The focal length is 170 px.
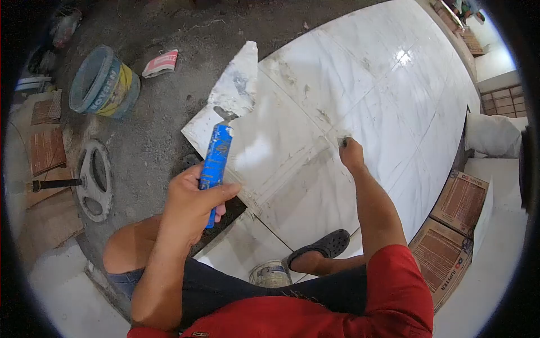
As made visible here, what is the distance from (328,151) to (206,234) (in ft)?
1.936

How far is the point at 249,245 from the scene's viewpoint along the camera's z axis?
0.635 metres

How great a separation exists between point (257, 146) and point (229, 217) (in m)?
0.290

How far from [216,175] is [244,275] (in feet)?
1.938

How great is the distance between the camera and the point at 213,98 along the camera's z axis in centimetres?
28.2

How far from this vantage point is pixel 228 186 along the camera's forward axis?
23.3 cm

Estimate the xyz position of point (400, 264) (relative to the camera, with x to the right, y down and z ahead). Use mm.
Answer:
(212, 152, 186)

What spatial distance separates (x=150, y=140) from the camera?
2.065 feet

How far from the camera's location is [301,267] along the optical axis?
553mm

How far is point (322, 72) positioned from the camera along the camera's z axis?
622mm

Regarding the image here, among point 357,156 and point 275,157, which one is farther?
point 275,157

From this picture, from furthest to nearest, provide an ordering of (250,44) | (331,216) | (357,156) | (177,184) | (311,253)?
(331,216) → (311,253) → (357,156) → (250,44) → (177,184)

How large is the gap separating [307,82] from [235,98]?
453 millimetres

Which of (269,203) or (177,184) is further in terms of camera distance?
(269,203)

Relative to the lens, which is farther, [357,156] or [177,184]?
[357,156]

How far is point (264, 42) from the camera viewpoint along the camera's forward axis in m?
0.623

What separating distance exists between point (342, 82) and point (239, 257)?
33.34 inches

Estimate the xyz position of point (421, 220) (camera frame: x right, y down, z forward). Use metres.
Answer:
(0.882, 0.291, 0.672)

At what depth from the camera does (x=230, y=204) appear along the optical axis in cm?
63.7

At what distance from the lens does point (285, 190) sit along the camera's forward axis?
2.085 ft

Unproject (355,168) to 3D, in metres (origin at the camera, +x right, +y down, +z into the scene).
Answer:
(0.247, -0.004, 0.449)

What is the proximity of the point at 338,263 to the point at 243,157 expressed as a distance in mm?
485

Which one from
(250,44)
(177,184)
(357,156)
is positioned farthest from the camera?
(357,156)
